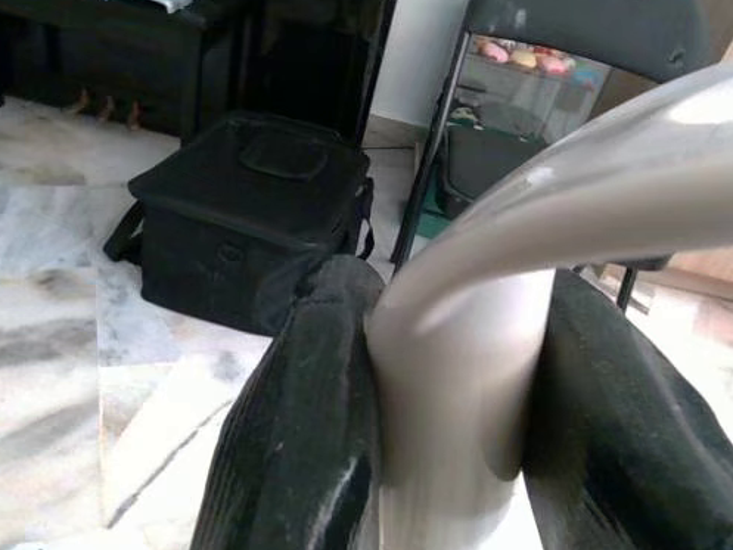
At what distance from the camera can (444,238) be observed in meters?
0.06

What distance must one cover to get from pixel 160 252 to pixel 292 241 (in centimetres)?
24.4

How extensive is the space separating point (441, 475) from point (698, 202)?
1.76 inches

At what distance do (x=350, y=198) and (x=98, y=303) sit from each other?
1.596 feet

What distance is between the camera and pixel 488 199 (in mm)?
64

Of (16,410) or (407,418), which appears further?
(16,410)

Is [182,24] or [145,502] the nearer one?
[145,502]

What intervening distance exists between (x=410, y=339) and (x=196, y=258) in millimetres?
970

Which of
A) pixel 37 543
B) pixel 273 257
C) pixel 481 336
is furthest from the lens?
pixel 273 257

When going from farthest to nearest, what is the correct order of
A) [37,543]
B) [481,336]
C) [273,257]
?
[273,257] → [37,543] → [481,336]

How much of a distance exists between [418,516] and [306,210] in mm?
956

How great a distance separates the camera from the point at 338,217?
102.7 centimetres

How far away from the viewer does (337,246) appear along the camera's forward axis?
39.48 inches

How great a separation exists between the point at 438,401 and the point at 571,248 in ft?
0.08

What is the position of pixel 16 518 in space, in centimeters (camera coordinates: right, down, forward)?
(-44.2, 30.8, 74.5)

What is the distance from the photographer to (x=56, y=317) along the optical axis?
99.5 centimetres

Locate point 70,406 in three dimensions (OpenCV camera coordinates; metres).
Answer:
(-0.440, 0.195, 0.877)

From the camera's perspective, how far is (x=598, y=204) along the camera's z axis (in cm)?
7.2

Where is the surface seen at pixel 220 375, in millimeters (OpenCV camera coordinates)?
(-240, 164, 978)

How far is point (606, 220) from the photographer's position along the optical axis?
7.2cm

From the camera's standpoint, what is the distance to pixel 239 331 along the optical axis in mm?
1061

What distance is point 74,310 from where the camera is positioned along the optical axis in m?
1.01

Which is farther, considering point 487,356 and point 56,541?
point 56,541
